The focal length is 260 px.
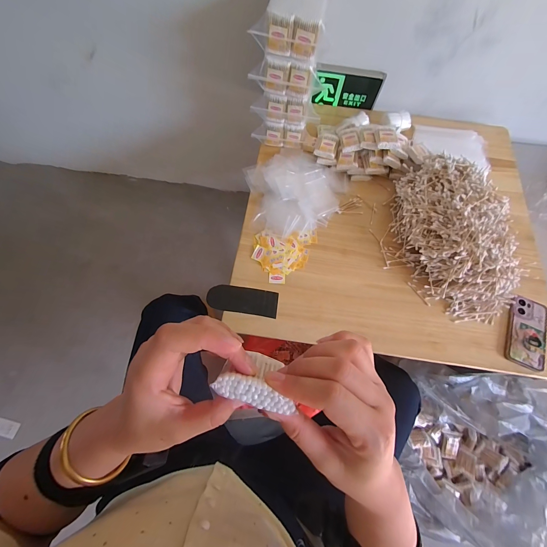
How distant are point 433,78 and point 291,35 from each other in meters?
0.49

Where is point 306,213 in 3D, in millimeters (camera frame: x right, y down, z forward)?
(86, -156, 688)

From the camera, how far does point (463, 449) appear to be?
0.91 meters

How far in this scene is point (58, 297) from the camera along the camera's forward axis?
1.13m

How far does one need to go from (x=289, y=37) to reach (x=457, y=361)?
0.80 meters

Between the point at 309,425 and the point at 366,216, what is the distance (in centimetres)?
62.2

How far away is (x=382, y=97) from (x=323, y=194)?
416mm

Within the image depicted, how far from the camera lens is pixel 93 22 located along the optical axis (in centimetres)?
101.4

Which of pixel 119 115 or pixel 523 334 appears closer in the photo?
pixel 523 334

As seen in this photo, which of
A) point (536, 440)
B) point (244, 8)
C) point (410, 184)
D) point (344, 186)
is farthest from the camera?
point (244, 8)

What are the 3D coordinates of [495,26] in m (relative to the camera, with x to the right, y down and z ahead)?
(0.574, -0.641, 0.683)

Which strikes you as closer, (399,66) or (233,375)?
(233,375)

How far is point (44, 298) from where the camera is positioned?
3.608 feet

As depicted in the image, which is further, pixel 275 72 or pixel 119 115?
pixel 119 115

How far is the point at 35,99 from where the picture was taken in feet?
3.71

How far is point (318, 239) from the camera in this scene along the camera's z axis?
26.94 inches

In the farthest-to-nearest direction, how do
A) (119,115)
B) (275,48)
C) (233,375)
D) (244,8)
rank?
(119,115) → (244,8) → (275,48) → (233,375)

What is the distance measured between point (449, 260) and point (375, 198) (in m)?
0.26

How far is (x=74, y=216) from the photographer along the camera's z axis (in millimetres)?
1247

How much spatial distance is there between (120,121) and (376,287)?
138.6cm

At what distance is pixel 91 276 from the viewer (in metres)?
1.21

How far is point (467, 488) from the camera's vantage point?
0.85 m

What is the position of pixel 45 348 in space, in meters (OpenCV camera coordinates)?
(-0.947, 0.312, 1.093)
